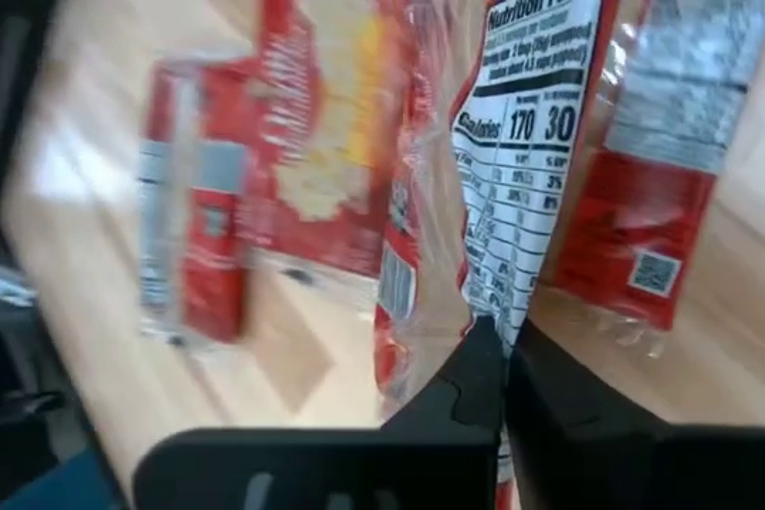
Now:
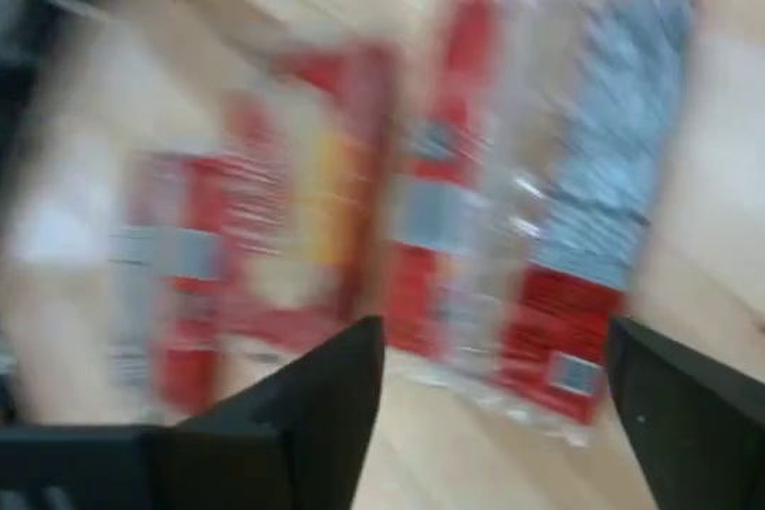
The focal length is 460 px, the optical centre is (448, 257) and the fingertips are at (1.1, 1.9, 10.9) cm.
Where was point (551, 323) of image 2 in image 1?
[629, 216]
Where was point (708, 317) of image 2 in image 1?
out of view
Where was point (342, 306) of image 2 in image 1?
[377, 212]
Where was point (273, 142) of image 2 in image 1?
[306, 39]
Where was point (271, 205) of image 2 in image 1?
[303, 107]
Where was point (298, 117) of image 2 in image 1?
[333, 5]
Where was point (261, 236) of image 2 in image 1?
[291, 142]
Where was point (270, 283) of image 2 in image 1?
[299, 192]
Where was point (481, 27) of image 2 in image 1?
out of view
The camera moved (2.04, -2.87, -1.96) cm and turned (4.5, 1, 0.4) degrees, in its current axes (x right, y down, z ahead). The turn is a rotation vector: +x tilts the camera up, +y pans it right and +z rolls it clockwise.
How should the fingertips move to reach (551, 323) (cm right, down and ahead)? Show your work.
Match in image 1: (629, 216)
Lens distortion: small
Corrected for the turn = (629, 216) rotated by (-4.5, -1, -0.4) degrees = (619, 251)
Parallax in y = 251 − 323 = -72 px
Pixels from centre = 251 − 257 = -6 px
Depth = (focal length × move down − pixels from centre × move ahead) / parallax = (460 × (-2.87) − (-6) × (-1.96)) / (-72) = (-1320.2 − 11.76) / (-72) = -1331.96 / (-72) = 18.5 cm
Right of the camera = (x − centre x) × depth / focal length = (551 − 448) × 18.5 / 460 = 4.1 cm
Down from the camera = (y − centre y) × depth / focal length = (323 − 257) × 18.5 / 460 = 2.7 cm
Offset = (right, down, depth) − fingertips = (4.1, 2.7, 18.5) − (1.1, 1.9, 10.9) = (3.0, 0.8, 7.6) cm
If I closed now, would that point be between the fingertips? no
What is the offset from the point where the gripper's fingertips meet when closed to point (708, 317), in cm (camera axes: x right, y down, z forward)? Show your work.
Match in image 1: out of view, so can't triangulate
Depth ≈ 15.9 cm
Right of the camera = (x − centre x) × depth / focal length = (708 − 448) × 15.9 / 460 = 9.0 cm
Down from the camera = (y − centre y) × depth / focal length = (317 − 257) × 15.9 / 460 = 2.1 cm
Offset = (right, down, depth) − fingertips = (9.0, 2.1, 15.9) − (1.1, 1.9, 10.9) = (7.9, 0.2, 5.0) cm
If I closed now, would that point be between the fingertips? no
